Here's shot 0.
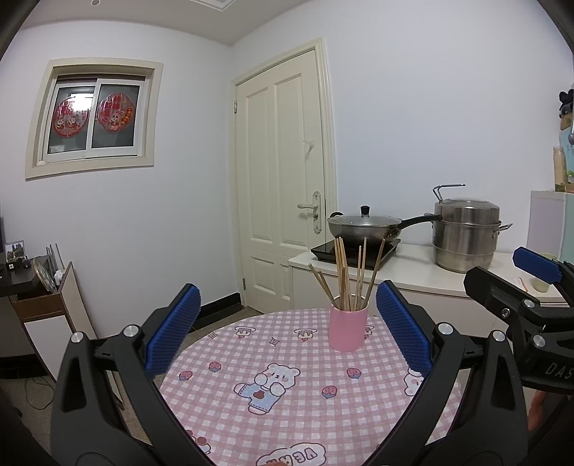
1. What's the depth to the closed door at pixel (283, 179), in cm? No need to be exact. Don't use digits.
One hundred forty-seven centimetres.
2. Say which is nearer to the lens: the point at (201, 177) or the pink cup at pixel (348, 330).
The pink cup at pixel (348, 330).
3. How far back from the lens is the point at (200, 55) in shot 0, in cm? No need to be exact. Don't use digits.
One hundred forty-five centimetres.
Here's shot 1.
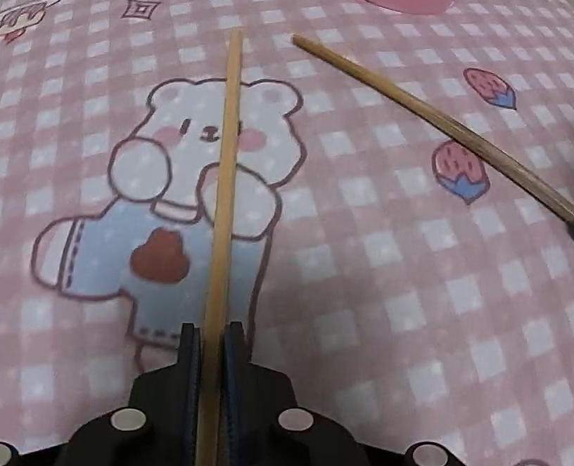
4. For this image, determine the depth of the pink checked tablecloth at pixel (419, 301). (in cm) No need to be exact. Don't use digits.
Fourteen centimetres.
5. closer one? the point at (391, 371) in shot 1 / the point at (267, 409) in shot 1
The point at (267, 409) in shot 1.
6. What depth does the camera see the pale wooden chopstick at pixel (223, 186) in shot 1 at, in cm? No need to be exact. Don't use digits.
Sixteen centimetres.
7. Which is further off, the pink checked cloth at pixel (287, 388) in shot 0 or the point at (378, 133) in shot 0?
The point at (378, 133) in shot 0.
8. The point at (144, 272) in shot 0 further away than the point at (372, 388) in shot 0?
Yes.
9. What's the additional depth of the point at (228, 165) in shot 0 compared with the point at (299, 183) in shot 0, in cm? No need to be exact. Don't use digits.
Forty-three centimetres.
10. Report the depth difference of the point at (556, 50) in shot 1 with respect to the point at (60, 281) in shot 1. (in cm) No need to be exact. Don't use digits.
Ten centimetres.
